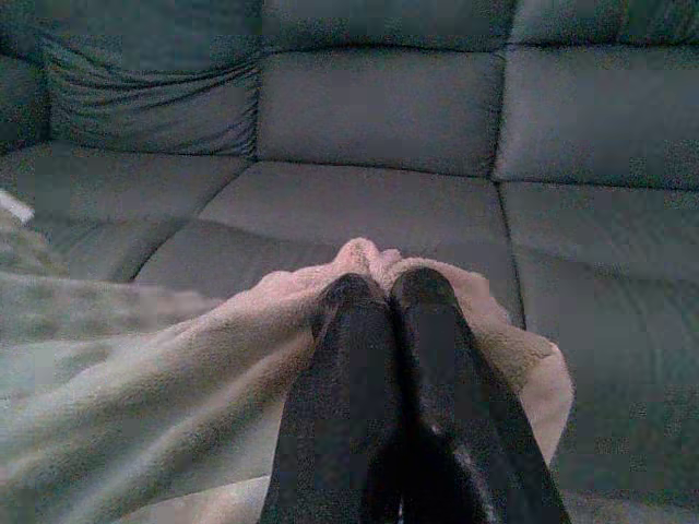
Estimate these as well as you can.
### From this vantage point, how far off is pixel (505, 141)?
936 millimetres.

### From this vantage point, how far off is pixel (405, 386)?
66 millimetres.

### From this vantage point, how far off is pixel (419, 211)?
808 millimetres.

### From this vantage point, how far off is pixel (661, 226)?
764 millimetres.

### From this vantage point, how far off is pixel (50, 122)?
1095 millimetres.

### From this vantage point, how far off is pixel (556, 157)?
911 millimetres.

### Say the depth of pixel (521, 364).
98 millimetres.

